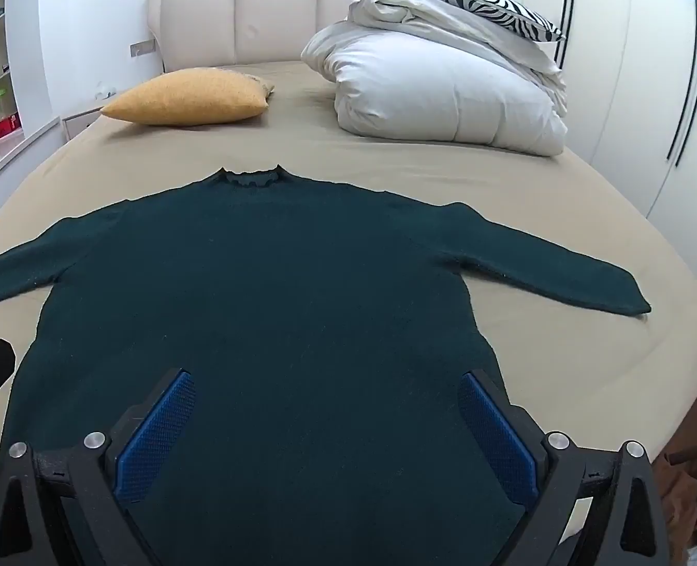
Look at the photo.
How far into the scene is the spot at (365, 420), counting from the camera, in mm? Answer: 182mm
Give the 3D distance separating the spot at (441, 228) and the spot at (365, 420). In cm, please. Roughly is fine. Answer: 23cm
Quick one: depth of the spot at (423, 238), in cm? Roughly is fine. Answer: 32cm
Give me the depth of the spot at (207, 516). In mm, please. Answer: 128mm
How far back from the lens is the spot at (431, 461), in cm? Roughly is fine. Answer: 16cm
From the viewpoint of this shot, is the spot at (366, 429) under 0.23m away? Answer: yes
